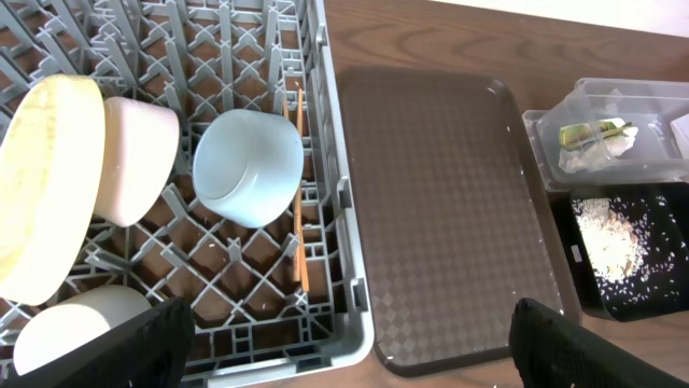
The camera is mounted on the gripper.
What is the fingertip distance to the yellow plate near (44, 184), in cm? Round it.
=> About 23 cm straight-line.
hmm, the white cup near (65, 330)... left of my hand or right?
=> Hmm, left.
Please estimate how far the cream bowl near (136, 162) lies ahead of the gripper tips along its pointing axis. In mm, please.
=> Still 192 mm.
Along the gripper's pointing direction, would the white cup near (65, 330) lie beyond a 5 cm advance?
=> yes
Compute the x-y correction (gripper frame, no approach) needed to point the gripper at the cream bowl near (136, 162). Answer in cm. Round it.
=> Move 17 cm left and 3 cm down.
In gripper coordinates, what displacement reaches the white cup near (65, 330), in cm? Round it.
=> It's 20 cm left, 12 cm down and 10 cm forward in the gripper's frame.
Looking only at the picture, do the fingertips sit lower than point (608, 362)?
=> No.
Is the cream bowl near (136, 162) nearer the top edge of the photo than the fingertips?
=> Yes.
